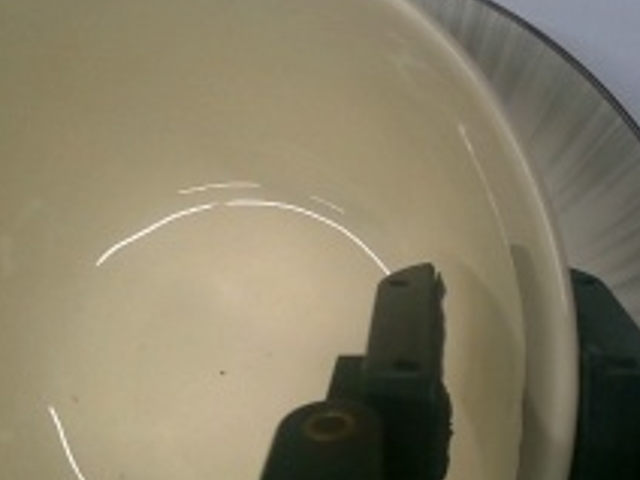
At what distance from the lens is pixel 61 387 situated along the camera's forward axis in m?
0.164

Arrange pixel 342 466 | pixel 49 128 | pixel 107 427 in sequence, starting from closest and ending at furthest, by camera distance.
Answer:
pixel 342 466
pixel 49 128
pixel 107 427

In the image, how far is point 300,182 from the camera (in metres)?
0.142

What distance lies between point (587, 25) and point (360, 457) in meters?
0.123

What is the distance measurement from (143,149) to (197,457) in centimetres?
6.8

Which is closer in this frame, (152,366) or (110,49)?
(110,49)

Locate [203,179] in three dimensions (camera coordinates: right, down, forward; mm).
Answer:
(-25, -13, 153)

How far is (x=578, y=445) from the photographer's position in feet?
0.222

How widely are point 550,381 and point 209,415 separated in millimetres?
100

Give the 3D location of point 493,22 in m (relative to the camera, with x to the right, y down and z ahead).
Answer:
(0.033, -0.041, 0.121)

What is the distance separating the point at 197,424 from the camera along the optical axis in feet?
0.500

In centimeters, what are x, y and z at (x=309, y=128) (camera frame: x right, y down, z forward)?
(-0.1, -2.0, 12.3)

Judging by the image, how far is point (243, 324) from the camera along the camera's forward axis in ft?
0.507

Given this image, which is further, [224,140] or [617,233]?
[224,140]

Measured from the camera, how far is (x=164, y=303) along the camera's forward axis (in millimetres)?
161

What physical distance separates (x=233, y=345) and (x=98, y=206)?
0.044 m

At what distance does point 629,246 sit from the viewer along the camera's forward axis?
0.112 m

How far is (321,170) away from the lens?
0.134 metres

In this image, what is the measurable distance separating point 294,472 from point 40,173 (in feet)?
0.359

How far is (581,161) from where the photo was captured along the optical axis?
0.117 meters

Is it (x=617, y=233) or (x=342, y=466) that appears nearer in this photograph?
(x=342, y=466)

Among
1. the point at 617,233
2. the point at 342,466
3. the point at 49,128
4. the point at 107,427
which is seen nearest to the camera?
the point at 342,466
